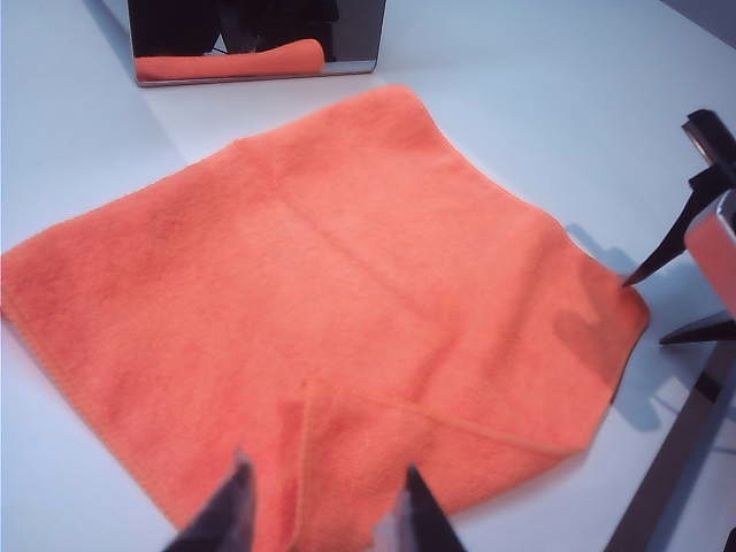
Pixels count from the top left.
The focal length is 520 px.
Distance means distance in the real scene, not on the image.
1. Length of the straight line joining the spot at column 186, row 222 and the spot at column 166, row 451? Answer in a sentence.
The spot at column 186, row 222 and the spot at column 166, row 451 are 121 mm apart.
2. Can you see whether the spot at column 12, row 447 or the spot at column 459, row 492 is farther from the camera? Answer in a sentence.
Of the pair the spot at column 12, row 447 and the spot at column 459, row 492, the one farther out is the spot at column 459, row 492.
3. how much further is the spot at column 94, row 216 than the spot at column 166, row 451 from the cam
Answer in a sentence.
The spot at column 94, row 216 is farther from the camera than the spot at column 166, row 451 by 49 mm.
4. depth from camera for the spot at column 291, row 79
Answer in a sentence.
Relative to the camera, the spot at column 291, row 79 sits at a depth of 397 mm.
